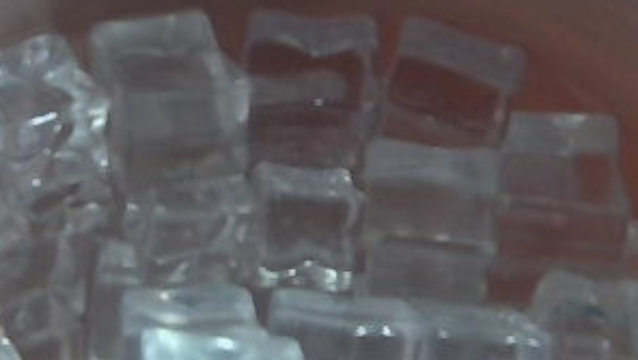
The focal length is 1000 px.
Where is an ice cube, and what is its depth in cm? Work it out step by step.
Pixel: (311, 63)
Opposite edges: (305, 164), (313, 18)
Size in pixels = sqrt((313 - 305)^2 + (164 - 18)^2) = 146 px
Physical size: about 2.6 cm
Depth = focal length * physical size / size in pixels = 1000 * 2.6 / 146 = 17.8 cm
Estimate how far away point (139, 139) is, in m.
0.166
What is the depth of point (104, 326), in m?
0.170
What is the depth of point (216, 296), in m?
0.168
